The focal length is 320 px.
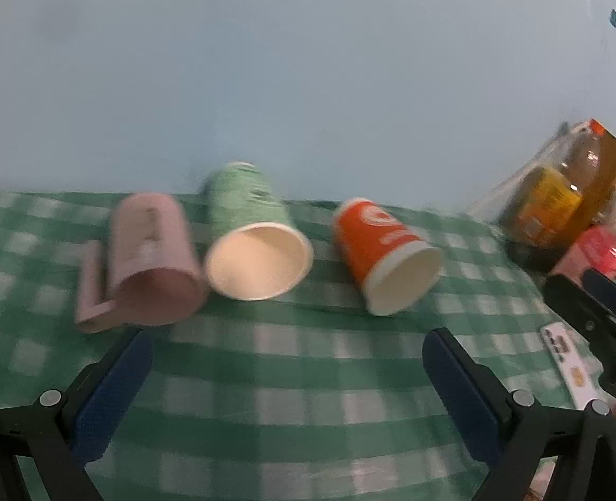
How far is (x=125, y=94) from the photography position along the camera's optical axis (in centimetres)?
25.8

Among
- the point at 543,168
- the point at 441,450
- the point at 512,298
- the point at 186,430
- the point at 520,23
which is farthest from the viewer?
the point at 543,168

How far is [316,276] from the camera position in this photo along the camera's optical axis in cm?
33.1

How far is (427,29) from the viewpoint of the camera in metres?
0.270

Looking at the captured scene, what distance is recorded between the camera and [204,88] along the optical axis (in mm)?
278

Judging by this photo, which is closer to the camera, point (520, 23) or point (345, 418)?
point (345, 418)

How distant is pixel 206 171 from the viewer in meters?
0.349

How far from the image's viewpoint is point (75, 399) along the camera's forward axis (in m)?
0.059

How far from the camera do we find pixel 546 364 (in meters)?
0.323

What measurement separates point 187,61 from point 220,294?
0.731 feet

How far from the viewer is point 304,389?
0.243 metres

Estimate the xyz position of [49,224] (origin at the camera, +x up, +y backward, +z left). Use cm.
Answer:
(2.4, -26.8, 28.0)

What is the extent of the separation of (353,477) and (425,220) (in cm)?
36.4

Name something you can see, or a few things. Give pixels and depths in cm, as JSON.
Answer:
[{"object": "pink handled mug", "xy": [154, 258], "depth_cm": 20.2}, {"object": "green checked tablecloth", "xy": [288, 406], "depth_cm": 22.9}, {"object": "green paper cup", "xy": [254, 243], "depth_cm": 31.1}, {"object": "orange paper cup", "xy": [386, 256], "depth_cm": 28.1}]

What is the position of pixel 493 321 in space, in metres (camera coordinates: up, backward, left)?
(-0.091, -0.352, -0.233)

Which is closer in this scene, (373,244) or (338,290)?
(373,244)

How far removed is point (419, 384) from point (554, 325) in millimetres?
283

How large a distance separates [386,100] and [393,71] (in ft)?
0.120
